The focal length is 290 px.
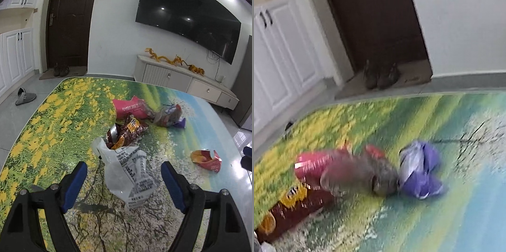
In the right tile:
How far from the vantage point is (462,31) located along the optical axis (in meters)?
1.42

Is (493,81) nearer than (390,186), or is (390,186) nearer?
(390,186)

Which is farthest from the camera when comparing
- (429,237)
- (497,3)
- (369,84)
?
(369,84)

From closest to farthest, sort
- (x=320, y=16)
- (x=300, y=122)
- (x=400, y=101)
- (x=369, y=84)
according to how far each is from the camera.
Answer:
(x=400, y=101) → (x=300, y=122) → (x=369, y=84) → (x=320, y=16)

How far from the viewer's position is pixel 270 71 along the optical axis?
202.4cm

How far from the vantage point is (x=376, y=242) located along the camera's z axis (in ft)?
0.75

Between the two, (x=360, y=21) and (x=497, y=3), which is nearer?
(x=497, y=3)

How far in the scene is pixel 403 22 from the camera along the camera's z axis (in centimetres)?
216.7

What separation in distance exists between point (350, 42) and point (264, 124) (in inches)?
40.88

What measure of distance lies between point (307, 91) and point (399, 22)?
0.90 meters

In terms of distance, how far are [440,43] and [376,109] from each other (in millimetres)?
1178

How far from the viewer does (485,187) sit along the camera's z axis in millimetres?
239

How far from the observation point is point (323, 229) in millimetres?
268

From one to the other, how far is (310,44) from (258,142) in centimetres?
94.7

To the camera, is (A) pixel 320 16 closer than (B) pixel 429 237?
No

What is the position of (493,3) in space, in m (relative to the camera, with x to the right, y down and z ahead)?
(0.509, -0.632, 1.261)

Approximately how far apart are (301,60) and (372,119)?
2.02m

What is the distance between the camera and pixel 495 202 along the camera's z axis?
219mm

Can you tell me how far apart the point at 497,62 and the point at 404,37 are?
0.99 metres

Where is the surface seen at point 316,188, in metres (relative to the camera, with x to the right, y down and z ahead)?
(-0.066, 0.061, 0.288)

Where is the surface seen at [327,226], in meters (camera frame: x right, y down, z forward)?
(-0.054, 0.096, 0.270)

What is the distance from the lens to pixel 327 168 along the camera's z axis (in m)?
0.30

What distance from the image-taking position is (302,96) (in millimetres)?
2291
